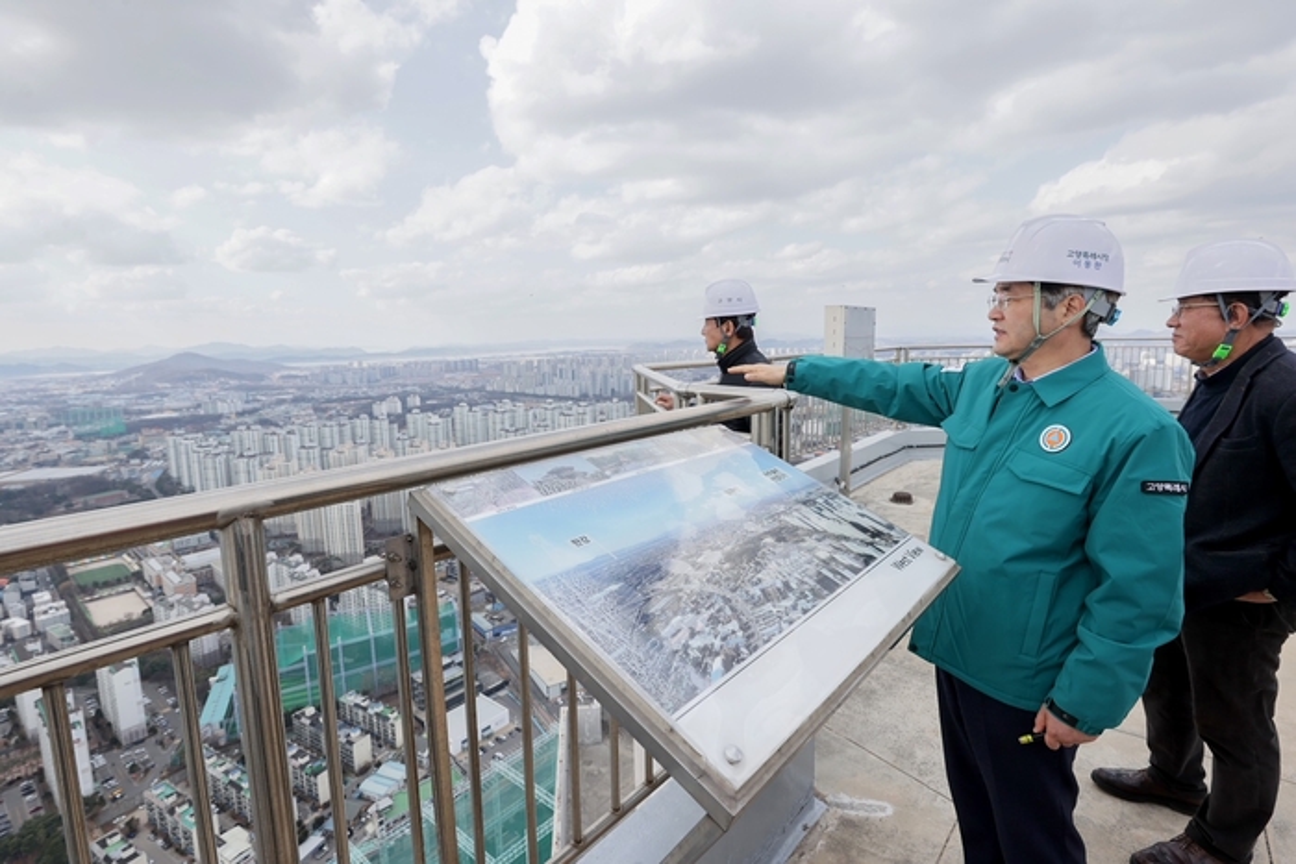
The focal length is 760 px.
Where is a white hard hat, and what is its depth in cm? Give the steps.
Pixel: (1063, 254)
Edges: (972, 280), (1124, 256)
Size in the image = sqrt((1124 - 972)^2 + (280 - 256)^2) = 154 px
Physical size ≈ 26.5 cm
Distance = focal length * physical size / size in the image = 760 * 26.5 / 154 = 130.8 cm
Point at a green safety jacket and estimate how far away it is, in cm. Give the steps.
Pixel: (1043, 524)
Edges: (965, 369), (1132, 705)
Size in the image = sqrt((1132 - 965)^2 + (705 - 369)^2) = 375 px
Physical size ≈ 62.9 cm
Distance = focal length * physical size / size in the image = 760 * 62.9 / 375 = 127.5 cm
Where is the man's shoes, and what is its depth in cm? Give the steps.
Pixel: (1145, 790)
Edges: (1095, 770), (1196, 811)
Size in the image = sqrt((1196 - 1095)^2 + (811 - 770)^2) = 109 px
Physical size ≈ 27.7 cm
Distance = focal length * physical size / size in the image = 760 * 27.7 / 109 = 193.1 cm
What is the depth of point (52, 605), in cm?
86.3
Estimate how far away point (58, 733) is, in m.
0.82
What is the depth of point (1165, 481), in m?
1.16
